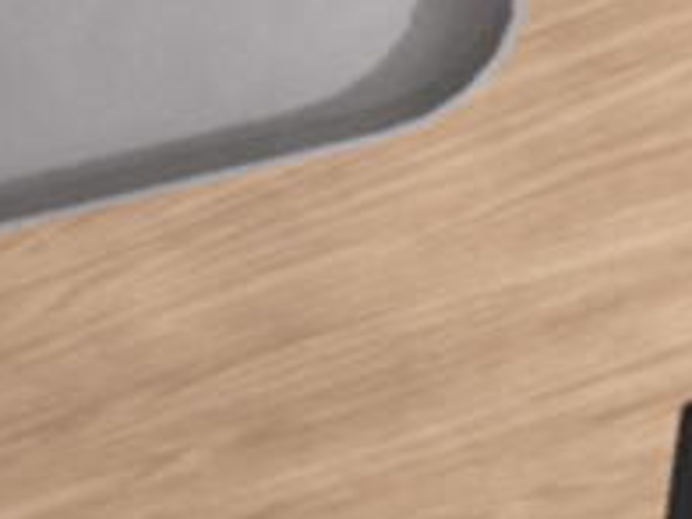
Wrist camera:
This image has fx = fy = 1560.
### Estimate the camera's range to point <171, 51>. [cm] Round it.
41 centimetres.

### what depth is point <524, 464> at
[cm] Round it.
57 centimetres.

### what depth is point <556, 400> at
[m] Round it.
0.54 metres.

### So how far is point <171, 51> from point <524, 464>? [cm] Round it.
23 centimetres.

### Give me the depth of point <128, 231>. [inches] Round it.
18 inches.

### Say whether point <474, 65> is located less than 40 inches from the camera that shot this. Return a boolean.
True

